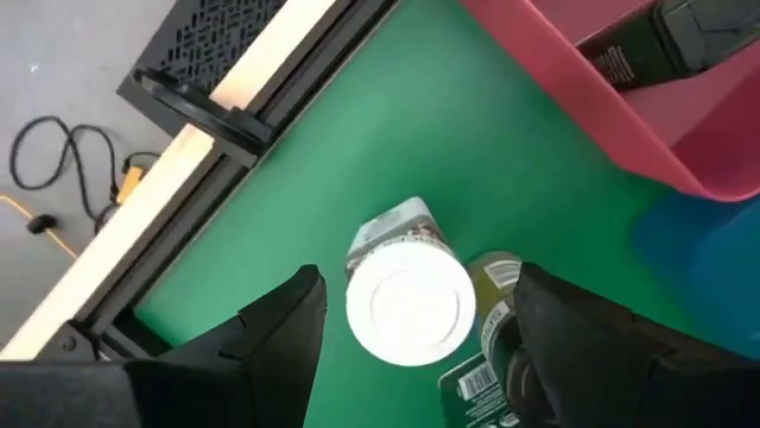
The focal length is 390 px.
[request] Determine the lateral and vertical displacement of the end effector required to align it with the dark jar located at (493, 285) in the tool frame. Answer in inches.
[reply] Right by 1.8 in; down by 1.7 in
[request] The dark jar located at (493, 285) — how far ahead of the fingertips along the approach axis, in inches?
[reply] 2.9 in
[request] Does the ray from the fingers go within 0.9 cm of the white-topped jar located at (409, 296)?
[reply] No
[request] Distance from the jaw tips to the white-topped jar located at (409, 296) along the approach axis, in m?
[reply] 0.025 m
